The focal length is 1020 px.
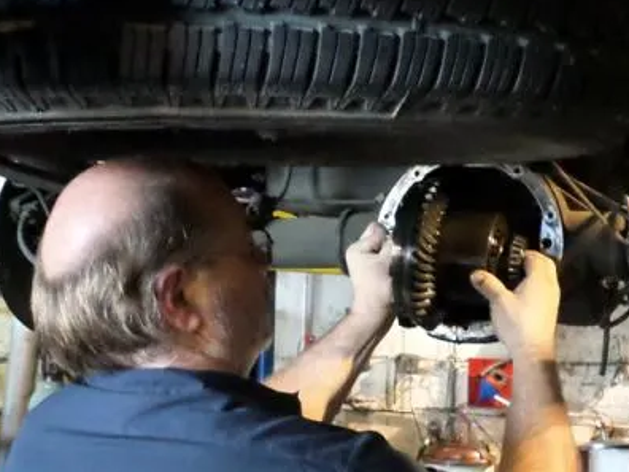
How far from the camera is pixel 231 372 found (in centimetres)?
93

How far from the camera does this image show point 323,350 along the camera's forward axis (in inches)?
53.0

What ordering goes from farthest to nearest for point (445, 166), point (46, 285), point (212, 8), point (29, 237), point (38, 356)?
point (38, 356)
point (29, 237)
point (445, 166)
point (46, 285)
point (212, 8)

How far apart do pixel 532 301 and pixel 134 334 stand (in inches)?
19.8

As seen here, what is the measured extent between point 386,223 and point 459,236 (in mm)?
107

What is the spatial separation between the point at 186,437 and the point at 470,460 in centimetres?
385

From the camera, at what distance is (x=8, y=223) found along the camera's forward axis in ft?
5.65

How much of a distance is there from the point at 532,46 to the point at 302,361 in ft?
2.07

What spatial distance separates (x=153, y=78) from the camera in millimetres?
845

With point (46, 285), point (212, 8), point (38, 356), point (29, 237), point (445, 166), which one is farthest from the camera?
point (38, 356)

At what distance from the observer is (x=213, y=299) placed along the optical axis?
0.94 m

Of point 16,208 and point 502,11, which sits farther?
point 16,208

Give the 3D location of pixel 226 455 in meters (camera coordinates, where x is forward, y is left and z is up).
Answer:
(0.81, 0.07, -0.17)

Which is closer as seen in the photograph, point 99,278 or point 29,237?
point 99,278

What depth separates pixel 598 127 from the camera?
38.1 inches

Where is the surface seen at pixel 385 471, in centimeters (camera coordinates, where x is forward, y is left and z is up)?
(81, -6, -19)

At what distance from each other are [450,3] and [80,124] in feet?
1.17

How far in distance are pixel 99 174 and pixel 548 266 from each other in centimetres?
57

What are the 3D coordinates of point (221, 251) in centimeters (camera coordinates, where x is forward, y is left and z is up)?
(96, 9, -1)

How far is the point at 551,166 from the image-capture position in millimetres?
1419

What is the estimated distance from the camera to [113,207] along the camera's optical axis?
933mm

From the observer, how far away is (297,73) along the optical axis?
2.73 feet
